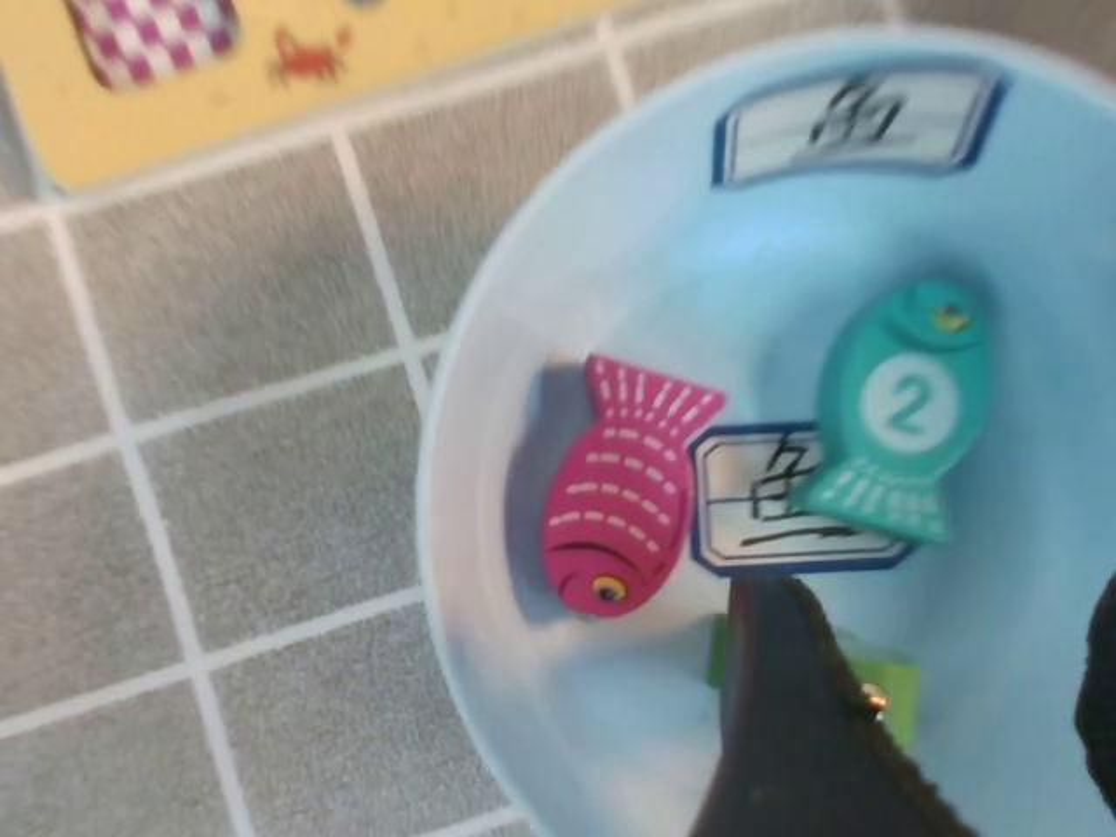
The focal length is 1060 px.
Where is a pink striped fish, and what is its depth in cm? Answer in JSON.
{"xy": [618, 515], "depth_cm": 16.2}
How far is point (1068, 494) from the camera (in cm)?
17.2
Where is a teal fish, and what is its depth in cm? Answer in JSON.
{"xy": [909, 367], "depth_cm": 16.5}
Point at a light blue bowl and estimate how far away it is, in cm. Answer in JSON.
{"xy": [722, 286], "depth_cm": 17.7}
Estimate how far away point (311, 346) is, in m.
0.176
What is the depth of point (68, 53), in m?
0.171
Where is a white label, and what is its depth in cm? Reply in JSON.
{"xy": [890, 117], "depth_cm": 14.7}
